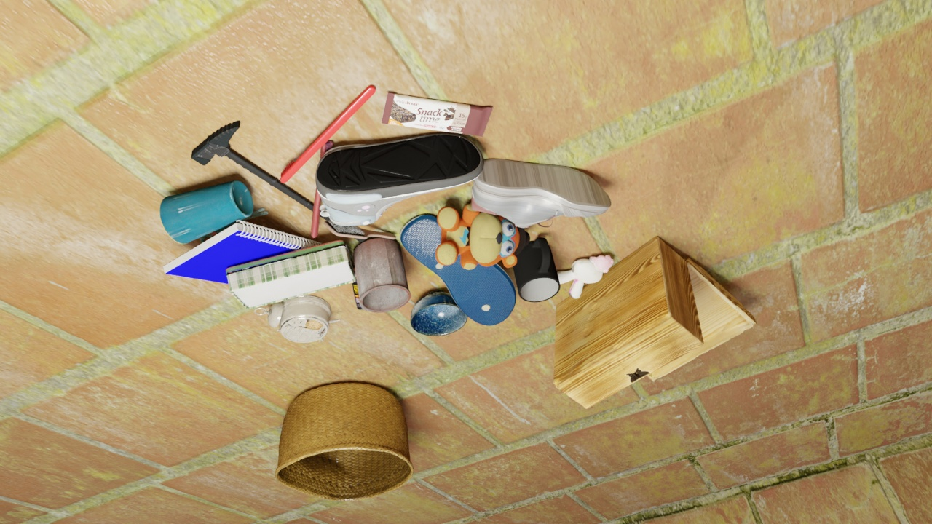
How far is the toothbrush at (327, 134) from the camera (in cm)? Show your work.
Edges: (280, 180), (375, 86)
Actual span across the line of sight ≈ 19.6 cm
Span in pixels = √((375 - 280)² + (180 - 86)²) = 134 px
Focal length ≈ 670 px
Depth = focal length × actual span / span in pixels = 670 × 19.6 / 134 = 98.0 cm
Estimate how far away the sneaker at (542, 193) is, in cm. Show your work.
Edges: (472, 187), (611, 203)
Actual span across the line of sight ≈ 23.0 cm
Span in pixels = √((611 - 472)² + (203 - 187)²) = 140 px
Depth = focal length × actual span / span in pixels = 670 × 23.0 / 140 = 110.1 cm
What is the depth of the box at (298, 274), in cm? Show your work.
Edges: (230, 290), (349, 260)
Actual span across the line of sight ≈ 21.2 cm
Span in pixels = √((349 - 230)² + (290 - 260)²) = 123 px
Depth = focal length × actual span / span in pixels = 670 × 21.2 / 123 = 115.5 cm
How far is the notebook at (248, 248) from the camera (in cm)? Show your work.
Edges: (164, 270), (317, 243)
Actual span across the line of sight ≈ 26.2 cm
Span in pixels = √((317 - 164)² + (270 - 243)²) = 155 px
Depth = focal length × actual span / span in pixels = 670 × 26.2 / 155 = 113.3 cm
